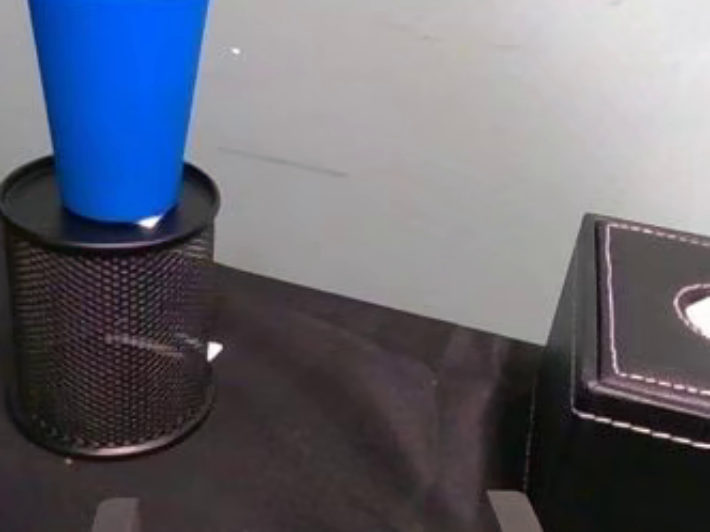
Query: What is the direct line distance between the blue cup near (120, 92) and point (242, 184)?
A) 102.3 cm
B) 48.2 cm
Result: B) 48.2 cm
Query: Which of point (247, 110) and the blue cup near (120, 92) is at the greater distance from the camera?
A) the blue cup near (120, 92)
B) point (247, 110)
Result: B) point (247, 110)
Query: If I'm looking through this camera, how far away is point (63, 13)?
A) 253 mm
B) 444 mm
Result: A) 253 mm
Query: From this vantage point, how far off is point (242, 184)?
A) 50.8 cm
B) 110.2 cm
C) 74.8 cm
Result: C) 74.8 cm
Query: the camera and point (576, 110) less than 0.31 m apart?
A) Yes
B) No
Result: B) No
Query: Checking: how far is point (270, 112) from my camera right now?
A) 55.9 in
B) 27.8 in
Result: B) 27.8 in
